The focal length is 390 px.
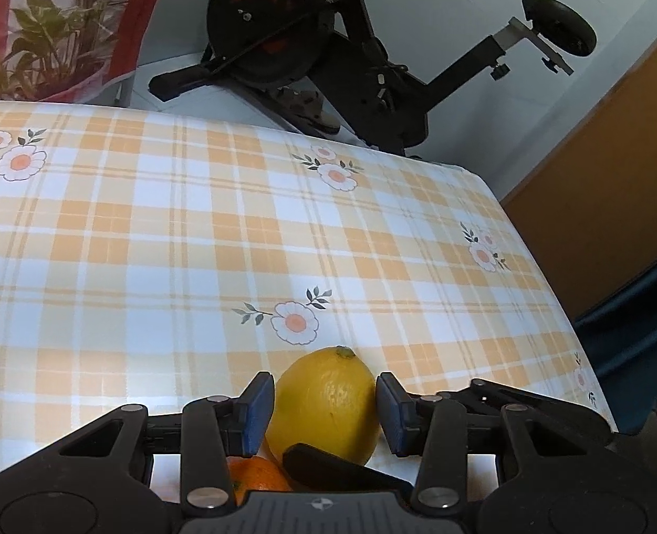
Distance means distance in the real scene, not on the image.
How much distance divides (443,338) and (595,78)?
114.3 cm

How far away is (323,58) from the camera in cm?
106.5

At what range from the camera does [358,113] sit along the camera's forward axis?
109.3 centimetres

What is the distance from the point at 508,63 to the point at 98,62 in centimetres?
112.2

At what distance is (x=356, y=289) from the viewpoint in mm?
279

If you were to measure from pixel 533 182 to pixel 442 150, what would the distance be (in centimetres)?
64.6

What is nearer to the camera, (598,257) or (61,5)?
(61,5)

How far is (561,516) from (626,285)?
2.784 feet

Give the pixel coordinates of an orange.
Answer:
(257, 477)

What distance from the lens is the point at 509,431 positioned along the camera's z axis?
78 millimetres

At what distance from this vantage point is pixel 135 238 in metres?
0.221

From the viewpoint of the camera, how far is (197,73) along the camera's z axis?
1175mm

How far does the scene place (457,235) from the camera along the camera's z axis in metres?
0.389

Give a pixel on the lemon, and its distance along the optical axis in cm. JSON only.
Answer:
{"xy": [324, 422], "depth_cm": 14.0}

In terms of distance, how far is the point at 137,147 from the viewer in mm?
267

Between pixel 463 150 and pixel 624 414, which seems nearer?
pixel 624 414

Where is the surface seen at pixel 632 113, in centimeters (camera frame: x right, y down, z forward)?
(54.2, -28.4, 50.4)

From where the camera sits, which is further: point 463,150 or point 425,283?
point 463,150

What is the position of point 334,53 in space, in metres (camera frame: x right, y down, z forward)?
(0.019, -0.625, 1.028)
